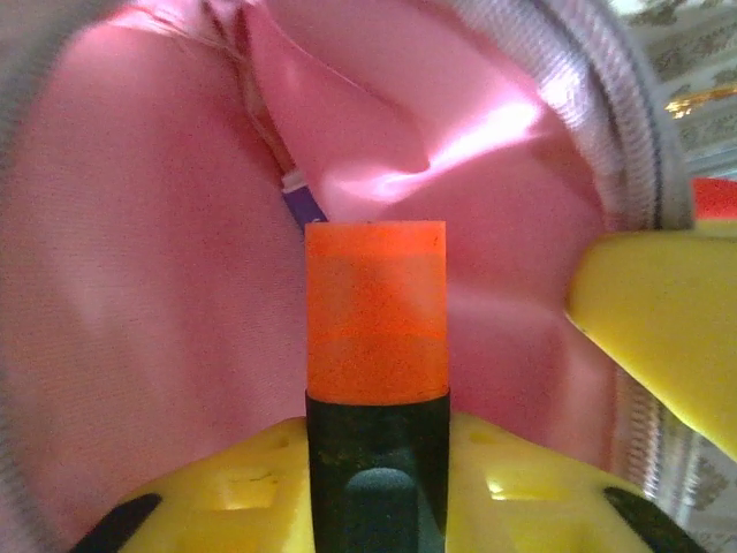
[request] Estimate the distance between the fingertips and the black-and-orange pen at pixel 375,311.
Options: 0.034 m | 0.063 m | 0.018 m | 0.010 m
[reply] 0.034 m
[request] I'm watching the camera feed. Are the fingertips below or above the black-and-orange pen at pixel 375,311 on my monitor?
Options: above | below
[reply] below
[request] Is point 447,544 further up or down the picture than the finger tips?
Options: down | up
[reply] down
